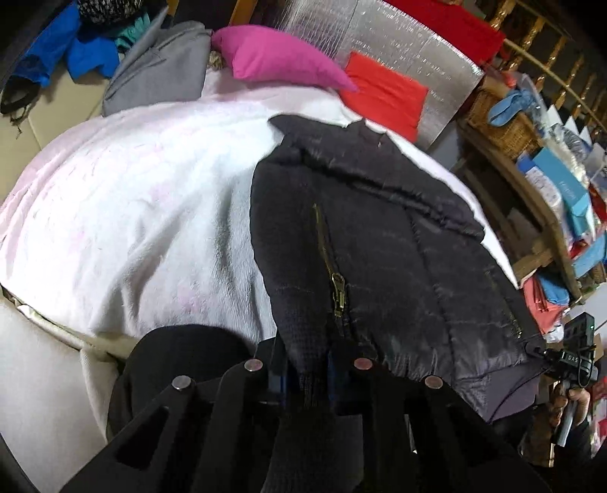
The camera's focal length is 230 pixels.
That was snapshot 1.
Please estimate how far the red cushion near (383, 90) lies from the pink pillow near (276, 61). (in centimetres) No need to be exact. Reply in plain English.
~61 cm
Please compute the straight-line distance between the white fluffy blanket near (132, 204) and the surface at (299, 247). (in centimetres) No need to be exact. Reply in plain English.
It comes to 21 cm.
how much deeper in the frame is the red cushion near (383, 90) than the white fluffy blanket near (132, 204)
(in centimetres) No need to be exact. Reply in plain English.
55 cm, approximately.
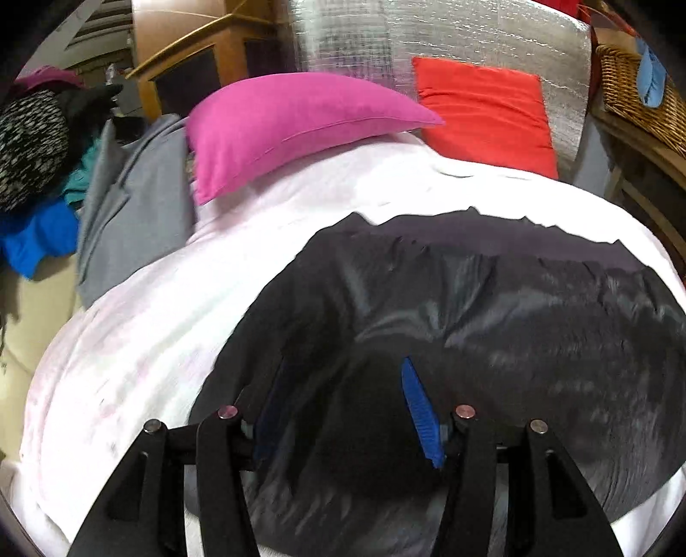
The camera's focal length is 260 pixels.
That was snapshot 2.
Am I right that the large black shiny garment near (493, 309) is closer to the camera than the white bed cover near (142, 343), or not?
yes
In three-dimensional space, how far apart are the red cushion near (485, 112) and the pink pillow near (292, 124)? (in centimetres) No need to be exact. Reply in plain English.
Close to 53 cm.
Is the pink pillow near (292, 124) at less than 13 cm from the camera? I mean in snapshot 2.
no
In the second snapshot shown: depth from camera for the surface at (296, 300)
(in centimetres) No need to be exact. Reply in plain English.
Maybe 19 cm.
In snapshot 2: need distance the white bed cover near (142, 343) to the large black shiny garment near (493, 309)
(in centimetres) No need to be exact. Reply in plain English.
Looks like 35 cm.
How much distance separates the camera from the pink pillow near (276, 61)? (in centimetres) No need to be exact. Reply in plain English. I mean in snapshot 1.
Somewhere near 40 cm.
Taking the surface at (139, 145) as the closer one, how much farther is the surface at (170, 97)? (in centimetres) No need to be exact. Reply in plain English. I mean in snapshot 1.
12 cm.
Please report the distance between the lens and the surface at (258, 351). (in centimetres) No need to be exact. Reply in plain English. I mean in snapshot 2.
Somewhere near 16 cm.
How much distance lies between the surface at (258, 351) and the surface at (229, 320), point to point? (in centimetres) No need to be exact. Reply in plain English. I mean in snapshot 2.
roughly 10 cm
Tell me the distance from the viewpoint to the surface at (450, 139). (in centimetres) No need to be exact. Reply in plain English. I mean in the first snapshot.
Close to 100 cm.
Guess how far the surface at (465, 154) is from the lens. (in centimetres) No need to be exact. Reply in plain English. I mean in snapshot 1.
102 cm, roughly.
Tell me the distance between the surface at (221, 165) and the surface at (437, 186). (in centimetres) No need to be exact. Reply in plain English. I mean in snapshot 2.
approx 34 cm
